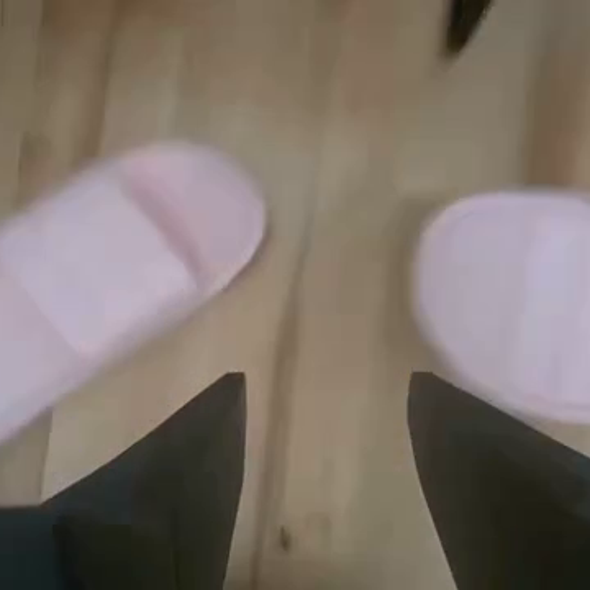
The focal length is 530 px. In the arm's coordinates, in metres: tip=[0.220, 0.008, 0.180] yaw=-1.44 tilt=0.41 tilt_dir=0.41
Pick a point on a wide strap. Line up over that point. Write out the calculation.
Wide strap: at (86, 253)
Going straight down, the gripper lands at: (343, 341)
Error right in the image ≈ -0.130 m
Error up in the image ≈ 0.046 m
Image right, in the arm's axes = (cos(yaw), sin(yaw)) = (cos(-1.44), sin(-1.44)) = (0.130, -0.991)
Image up, in the arm's axes = (-sin(yaw), cos(yaw)) = (0.991, 0.130)
Move = error right × image right + error up × image up = -0.130 × (0.130, -0.991) + 0.046 × (0.991, 0.130) = (0.029, 0.135) m
Target = tip + move = (0.220, 0.008) + (0.029, 0.135) = (0.249, 0.143) m
Length of the move = √(0.029² + 0.135²) = 0.138 m
Lined up already (within 0.02 m)? 0.138 ≥ 0.02, so no
